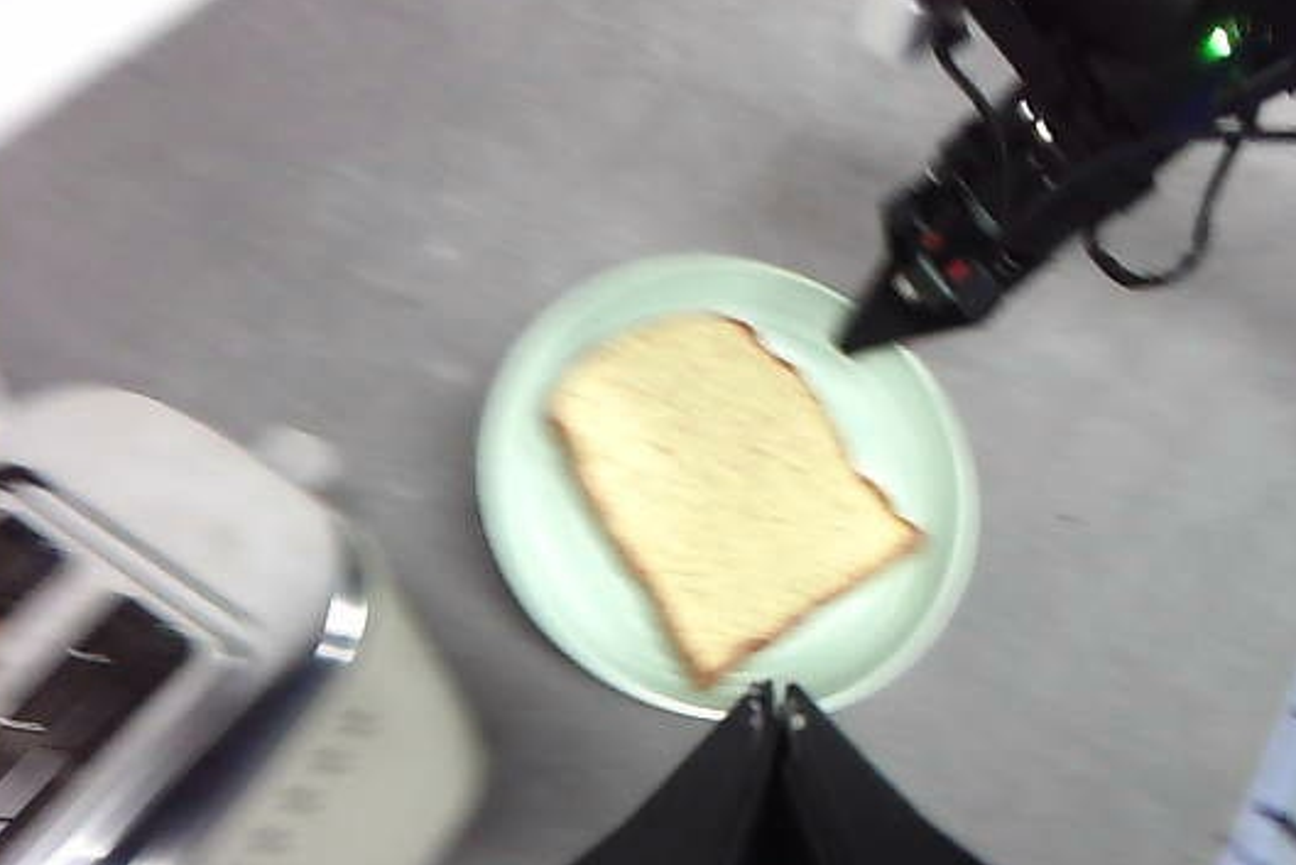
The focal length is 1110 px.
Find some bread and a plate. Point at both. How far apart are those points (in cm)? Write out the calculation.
Bread: at (711, 464), depth ≈ 50.6 cm
Plate: at (564, 569), depth ≈ 49.0 cm
Gap in the image plane ≈ 7.9 cm
Depth gap = 50.6 - 49.0 = 1.6 cm
Straight-line distance = sqrt(gap in the image plane^2 + depth gap^2) = sqrt(7.9^2 + 1.6^2) = 8.1 cm
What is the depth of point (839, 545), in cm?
50.3
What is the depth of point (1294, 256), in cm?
64.4
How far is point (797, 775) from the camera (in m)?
0.10
